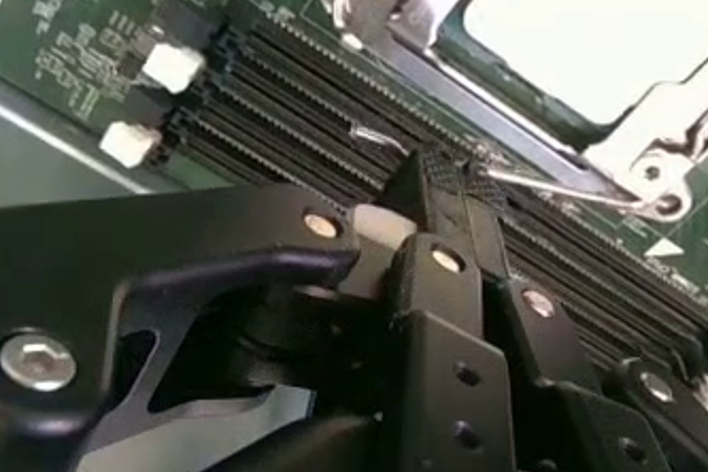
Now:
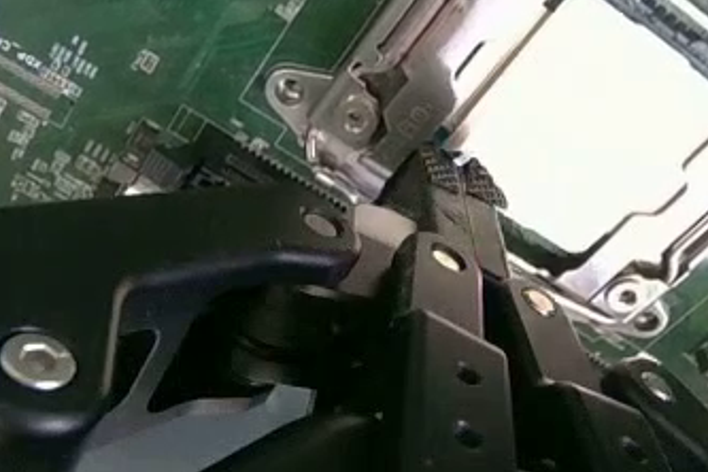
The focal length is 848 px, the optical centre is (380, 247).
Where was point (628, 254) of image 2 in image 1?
[652, 128]
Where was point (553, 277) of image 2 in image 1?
[577, 153]
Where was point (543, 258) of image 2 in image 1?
[566, 133]
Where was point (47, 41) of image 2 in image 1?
out of view
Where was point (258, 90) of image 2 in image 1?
out of view
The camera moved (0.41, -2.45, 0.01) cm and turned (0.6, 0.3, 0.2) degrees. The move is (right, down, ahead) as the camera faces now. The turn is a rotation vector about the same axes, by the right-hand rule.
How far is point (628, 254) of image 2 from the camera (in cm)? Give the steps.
In image 1: (652, 128)
Lens distortion: small
Without the rotation = (652, 128) rotated by (-0.6, -0.3, -0.2) degrees = (646, 136)
Disparity in y = 136 - 254 = -118 px
Pixels from centre = 136 - 247 = -111 px
Depth = (focal length · move down - pixels from centre · move ahead) / disparity = (848 · (-2.45) - (-111) · 0.01) / (-118) = (-2077.6 - (-1.11)) / (-118) = -2076.49 / (-118) = 17.6 cm
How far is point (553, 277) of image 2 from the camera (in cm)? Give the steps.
In image 1: (577, 153)
Lens distortion: small
Without the rotation = (577, 153) rotated by (-0.6, -0.3, -0.2) degrees = (572, 161)
Disparity in y = 161 - 277 = -116 px
Pixels from centre = 161 - 247 = -86 px
Depth = (focal length · move down - pixels from centre · move ahead) / disparity = (848 · (-2.45) - (-86) · 0.01) / (-116) = (-2077.6 - (-0.86)) / (-116) = -2076.74 / (-116) = 17.9 cm
